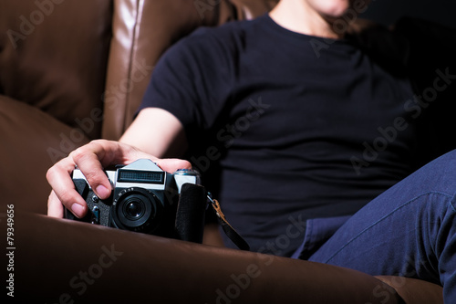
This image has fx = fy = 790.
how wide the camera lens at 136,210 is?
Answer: 2.1 inches.
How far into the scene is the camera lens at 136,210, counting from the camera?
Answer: 34.0 inches.
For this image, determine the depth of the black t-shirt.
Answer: 46.8 inches.
